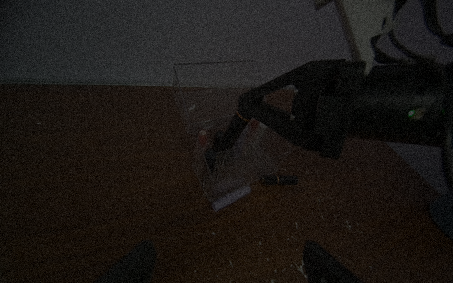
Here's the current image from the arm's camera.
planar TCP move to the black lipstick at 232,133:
Right by 0.9 centimetres, up by 1.3 centimetres.
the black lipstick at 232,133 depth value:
21.7 centimetres.
